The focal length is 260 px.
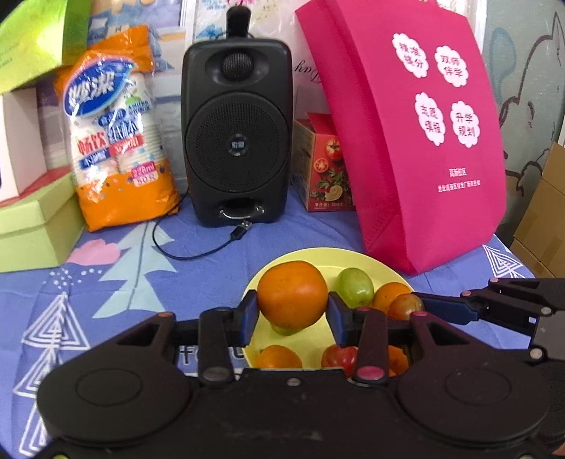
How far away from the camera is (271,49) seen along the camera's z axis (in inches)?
9.13

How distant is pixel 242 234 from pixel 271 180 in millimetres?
74

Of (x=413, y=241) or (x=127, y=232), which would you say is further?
(x=127, y=232)

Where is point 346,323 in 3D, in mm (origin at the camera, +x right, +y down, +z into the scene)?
(23, 38, 105)

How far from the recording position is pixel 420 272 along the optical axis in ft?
0.922

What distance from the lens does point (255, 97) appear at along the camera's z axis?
0.831 feet

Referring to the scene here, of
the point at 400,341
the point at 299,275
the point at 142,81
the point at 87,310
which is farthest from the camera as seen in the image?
the point at 142,81

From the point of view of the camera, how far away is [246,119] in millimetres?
265

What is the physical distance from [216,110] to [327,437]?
0.934 ft

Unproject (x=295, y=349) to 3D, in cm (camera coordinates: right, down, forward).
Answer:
(0.3, 10.0, 21.2)

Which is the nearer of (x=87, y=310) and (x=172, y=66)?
(x=87, y=310)

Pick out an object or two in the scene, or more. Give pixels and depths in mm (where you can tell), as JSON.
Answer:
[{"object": "pink bag", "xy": [417, 141], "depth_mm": 265}, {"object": "plum", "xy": [405, 305], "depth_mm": 204}, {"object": "yellow plate", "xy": [317, 257], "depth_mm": 290}, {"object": "red carton", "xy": [323, 165], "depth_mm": 336}, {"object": "red fruit", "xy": [338, 357], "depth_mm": 183}, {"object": "loose cable", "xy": [238, 232]}]

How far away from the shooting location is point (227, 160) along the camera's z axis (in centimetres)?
28.4

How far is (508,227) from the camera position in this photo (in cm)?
87.2

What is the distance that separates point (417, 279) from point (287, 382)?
28.0 centimetres

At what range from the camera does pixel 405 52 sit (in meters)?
0.267

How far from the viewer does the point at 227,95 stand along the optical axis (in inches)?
9.64

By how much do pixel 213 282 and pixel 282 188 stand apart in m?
0.144
